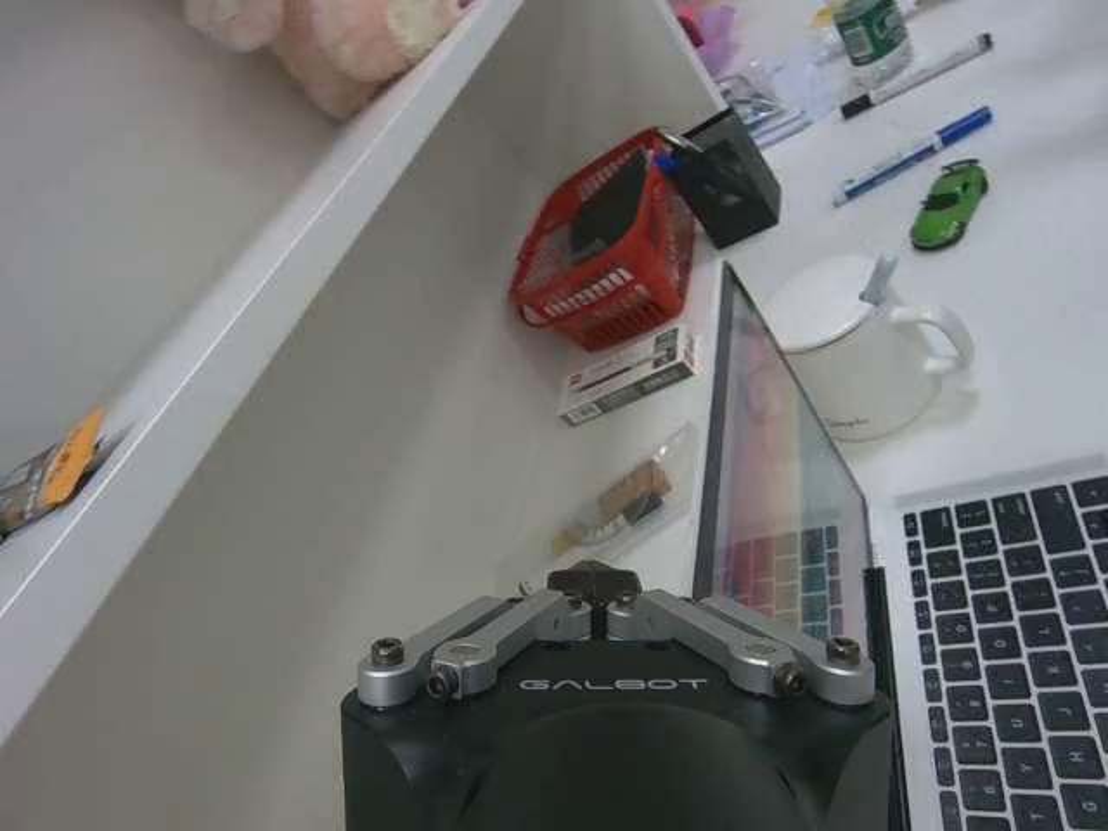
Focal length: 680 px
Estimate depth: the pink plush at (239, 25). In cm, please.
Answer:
It's roughly 46.0 cm from the lens.
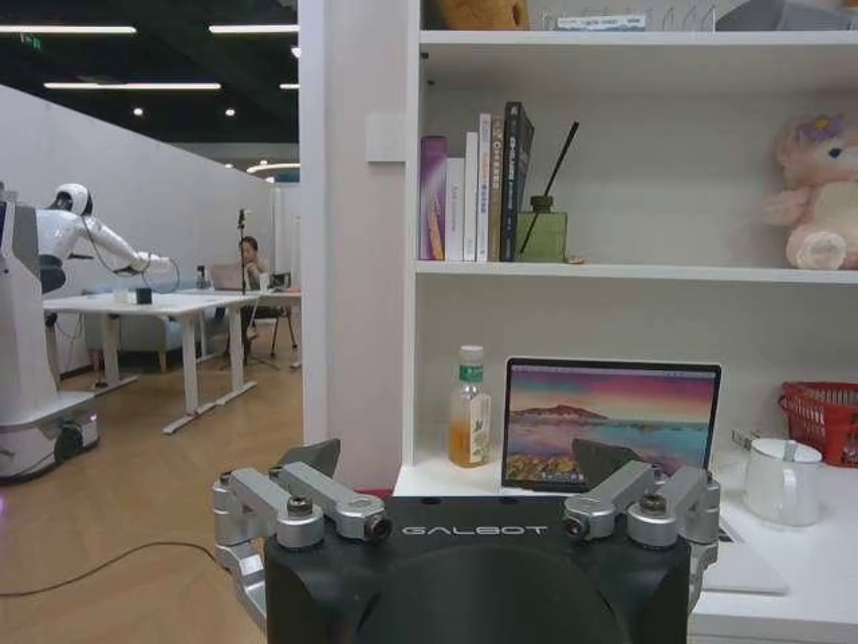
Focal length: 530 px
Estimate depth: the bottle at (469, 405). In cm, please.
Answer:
It's roughly 86.7 cm from the lens.
